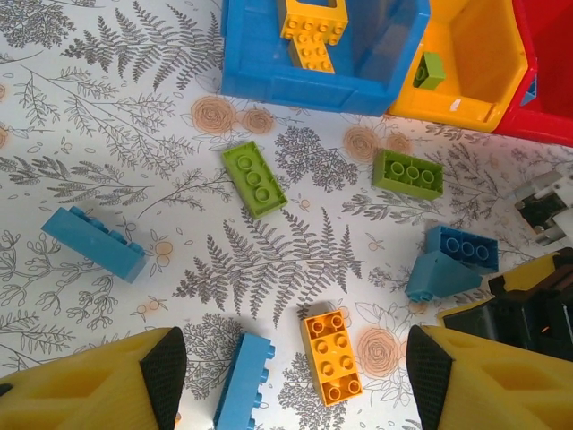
If an object sitting exactly at the photo's centre swapped places with the lime-green brick seen at (431, 73), which way would that object move, right or left?
right

A crop window starts centred on the image; to bring it closer to the lime-green brick seen at (431, 73), should it slide right or left?
right

